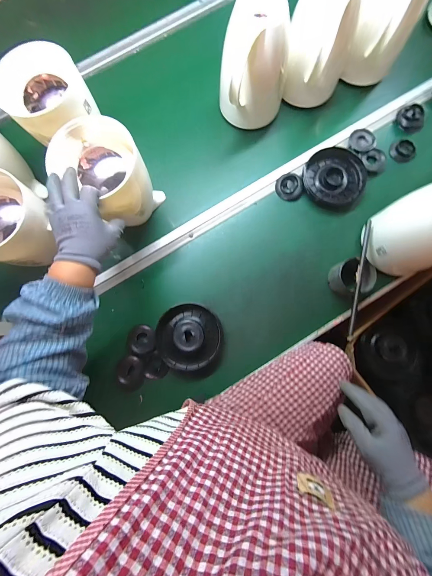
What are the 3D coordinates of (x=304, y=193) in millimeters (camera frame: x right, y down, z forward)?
(206, -219, 565)

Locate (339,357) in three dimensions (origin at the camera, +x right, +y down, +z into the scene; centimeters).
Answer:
(23.8, 13.4, 46.8)

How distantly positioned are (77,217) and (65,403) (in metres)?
0.251

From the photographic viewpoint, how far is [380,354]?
58.2 cm

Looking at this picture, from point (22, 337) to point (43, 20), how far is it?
0.913 metres

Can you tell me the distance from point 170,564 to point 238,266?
0.459 meters

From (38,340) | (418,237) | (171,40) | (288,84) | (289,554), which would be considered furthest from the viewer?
(171,40)

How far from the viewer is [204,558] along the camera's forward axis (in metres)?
0.174

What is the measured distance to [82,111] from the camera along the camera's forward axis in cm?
45.1

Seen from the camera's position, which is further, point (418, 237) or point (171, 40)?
point (171, 40)

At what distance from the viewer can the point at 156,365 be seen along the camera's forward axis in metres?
0.515

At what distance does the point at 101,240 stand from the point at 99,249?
0.014 meters

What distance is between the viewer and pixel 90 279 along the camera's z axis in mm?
371

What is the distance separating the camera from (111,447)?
240 mm

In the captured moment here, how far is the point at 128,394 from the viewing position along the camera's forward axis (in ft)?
1.644

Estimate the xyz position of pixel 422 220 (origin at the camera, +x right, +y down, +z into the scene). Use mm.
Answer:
(344, -112, 405)

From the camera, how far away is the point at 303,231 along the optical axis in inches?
22.01

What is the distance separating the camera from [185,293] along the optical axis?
55.0cm

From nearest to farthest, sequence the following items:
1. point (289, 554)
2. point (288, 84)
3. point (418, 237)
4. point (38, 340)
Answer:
1. point (289, 554)
2. point (38, 340)
3. point (418, 237)
4. point (288, 84)

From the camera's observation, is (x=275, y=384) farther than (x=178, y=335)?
No

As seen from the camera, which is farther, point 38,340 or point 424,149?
point 424,149

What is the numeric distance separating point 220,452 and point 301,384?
0.233m

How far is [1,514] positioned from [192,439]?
0.533ft
